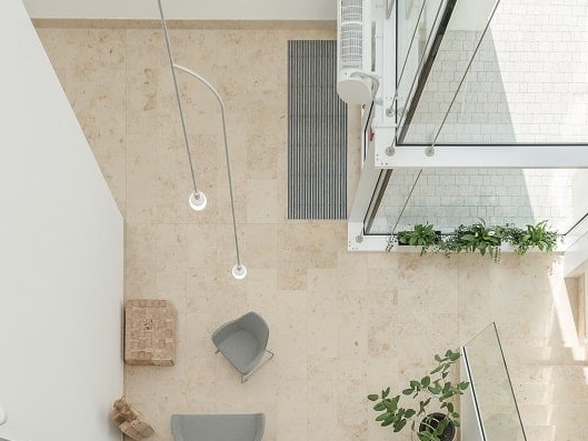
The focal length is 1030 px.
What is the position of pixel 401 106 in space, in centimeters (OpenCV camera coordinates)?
(62, -66, 594)

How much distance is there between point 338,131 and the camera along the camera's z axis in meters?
9.63

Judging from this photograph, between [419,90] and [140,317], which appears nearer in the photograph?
[419,90]

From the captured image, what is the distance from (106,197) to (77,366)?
191 cm

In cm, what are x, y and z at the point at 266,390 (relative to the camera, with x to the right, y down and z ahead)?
(-25, 151, 912)

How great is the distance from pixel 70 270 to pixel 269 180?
357 centimetres

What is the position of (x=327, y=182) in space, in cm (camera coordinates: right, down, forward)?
(31, -35, 955)

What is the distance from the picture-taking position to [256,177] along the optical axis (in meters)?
9.54

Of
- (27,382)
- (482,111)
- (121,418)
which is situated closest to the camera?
(27,382)

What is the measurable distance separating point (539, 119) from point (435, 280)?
3472 millimetres

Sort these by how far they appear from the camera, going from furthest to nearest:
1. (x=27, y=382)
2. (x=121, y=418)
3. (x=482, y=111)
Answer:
(x=121, y=418)
(x=482, y=111)
(x=27, y=382)

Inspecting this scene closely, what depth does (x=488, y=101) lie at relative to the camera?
18.9ft

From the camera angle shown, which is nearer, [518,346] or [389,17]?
[389,17]

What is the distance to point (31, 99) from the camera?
16.8 ft

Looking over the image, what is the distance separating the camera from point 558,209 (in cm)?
880

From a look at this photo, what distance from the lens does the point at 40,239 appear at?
522cm

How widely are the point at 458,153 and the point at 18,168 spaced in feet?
9.44

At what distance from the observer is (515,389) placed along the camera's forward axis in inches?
362

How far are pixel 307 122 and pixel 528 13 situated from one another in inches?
196

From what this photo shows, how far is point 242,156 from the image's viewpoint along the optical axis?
9.57 metres

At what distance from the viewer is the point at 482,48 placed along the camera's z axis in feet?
16.2

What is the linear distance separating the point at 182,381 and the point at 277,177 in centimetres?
206

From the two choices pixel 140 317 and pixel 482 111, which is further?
pixel 140 317
